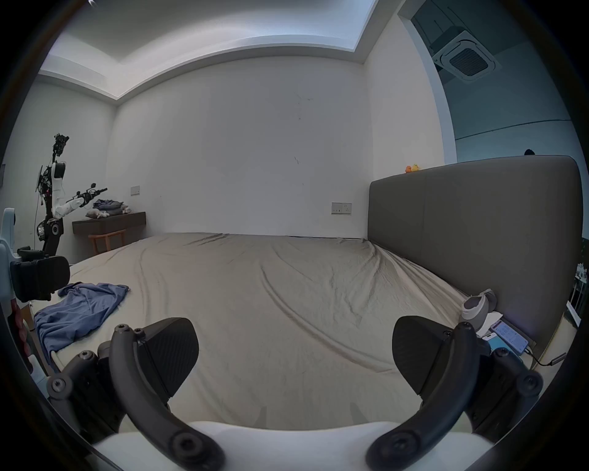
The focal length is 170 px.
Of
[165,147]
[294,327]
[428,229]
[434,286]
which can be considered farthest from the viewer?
[165,147]

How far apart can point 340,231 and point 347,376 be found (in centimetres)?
128.2

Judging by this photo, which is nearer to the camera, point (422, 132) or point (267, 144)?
point (422, 132)

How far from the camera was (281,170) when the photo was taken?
1.357 meters

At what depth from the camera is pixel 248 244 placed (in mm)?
1132

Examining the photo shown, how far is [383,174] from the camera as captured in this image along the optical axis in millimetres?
1185

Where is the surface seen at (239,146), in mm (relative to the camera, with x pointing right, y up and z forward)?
(-470, 762, 1307)

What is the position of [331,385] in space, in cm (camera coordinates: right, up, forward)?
(6.2, -25.6, 22.0)

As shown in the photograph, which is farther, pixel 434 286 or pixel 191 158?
pixel 191 158

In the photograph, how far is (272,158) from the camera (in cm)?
133.6

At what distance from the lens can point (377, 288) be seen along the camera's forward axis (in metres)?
0.568

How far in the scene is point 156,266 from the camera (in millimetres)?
665

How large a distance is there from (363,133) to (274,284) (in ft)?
4.723

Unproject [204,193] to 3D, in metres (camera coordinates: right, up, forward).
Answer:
(-0.799, 0.379, 1.379)

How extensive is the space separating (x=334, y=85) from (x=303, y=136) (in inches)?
25.48

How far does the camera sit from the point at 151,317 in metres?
0.334

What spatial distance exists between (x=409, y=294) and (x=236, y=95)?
1895 mm

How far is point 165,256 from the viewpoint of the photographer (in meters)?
0.804

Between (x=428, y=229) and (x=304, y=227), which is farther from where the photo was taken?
(x=304, y=227)

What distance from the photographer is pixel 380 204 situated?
115.5cm

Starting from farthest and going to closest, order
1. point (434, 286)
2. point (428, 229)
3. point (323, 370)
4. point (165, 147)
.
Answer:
point (165, 147), point (428, 229), point (434, 286), point (323, 370)

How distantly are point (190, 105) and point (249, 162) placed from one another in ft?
3.079

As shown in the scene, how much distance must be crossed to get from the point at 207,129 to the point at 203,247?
1.085 m
